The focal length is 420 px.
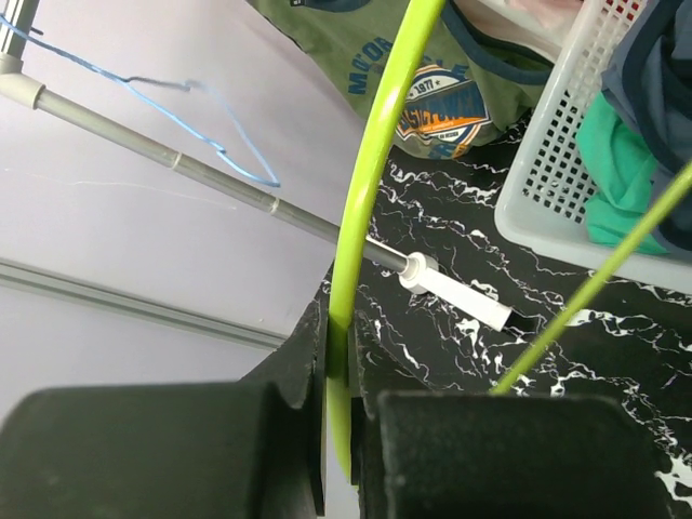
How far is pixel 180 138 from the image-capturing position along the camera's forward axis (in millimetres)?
698

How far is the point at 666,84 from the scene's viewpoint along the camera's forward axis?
302mm

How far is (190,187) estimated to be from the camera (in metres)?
0.73

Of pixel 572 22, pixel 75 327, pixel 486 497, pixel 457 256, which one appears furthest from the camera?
pixel 75 327

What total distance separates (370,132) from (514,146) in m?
0.52

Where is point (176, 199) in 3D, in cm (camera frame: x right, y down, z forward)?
(-29.8, -11.1, 73.2)

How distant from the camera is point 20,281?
0.66 m

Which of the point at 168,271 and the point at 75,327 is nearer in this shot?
the point at 75,327

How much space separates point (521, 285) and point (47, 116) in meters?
0.71

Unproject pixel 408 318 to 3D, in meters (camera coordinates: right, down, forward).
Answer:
(0.092, 0.083, 0.638)

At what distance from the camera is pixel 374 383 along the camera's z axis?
0.282ft

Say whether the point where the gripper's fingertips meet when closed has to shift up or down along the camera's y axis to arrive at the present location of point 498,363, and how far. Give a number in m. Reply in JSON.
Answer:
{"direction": "down", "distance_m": 0.096}

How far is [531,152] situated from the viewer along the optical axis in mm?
408

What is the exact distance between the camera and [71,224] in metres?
0.68

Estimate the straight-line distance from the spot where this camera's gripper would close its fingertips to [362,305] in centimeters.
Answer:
60.5

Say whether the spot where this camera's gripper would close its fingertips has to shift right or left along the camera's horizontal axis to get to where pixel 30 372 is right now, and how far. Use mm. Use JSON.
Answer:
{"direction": "left", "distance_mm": 404}

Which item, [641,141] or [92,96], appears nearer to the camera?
[641,141]

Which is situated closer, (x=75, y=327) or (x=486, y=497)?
(x=486, y=497)

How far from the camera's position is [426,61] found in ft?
1.78

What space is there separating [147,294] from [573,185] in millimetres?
708

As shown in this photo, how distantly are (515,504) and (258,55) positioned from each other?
2.539 feet

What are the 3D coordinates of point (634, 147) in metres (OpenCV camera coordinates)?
(0.248, -0.100, 0.361)

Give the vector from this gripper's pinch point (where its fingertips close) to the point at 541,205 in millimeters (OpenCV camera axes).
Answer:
(194, -76, 268)

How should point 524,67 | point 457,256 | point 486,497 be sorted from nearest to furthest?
point 486,497, point 524,67, point 457,256

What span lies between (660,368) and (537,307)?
13.1 cm

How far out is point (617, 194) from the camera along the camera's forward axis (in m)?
0.36

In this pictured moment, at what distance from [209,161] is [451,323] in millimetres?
487
